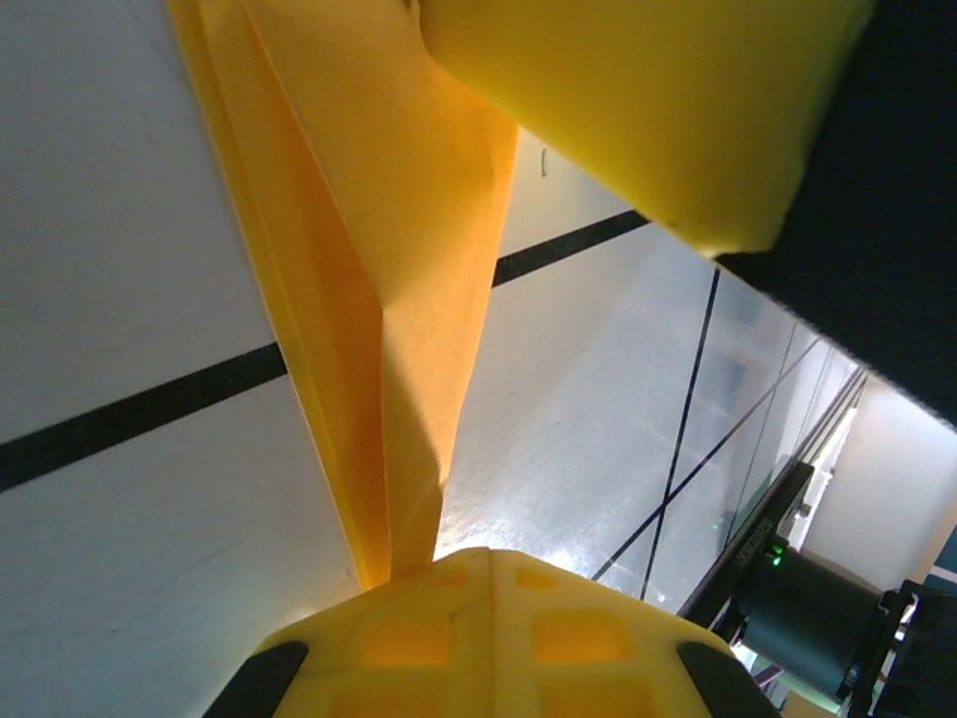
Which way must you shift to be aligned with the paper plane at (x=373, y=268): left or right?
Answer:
Left.
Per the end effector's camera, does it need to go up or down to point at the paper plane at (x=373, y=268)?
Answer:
Up.
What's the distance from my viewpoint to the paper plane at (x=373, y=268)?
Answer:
~0.062 meters.
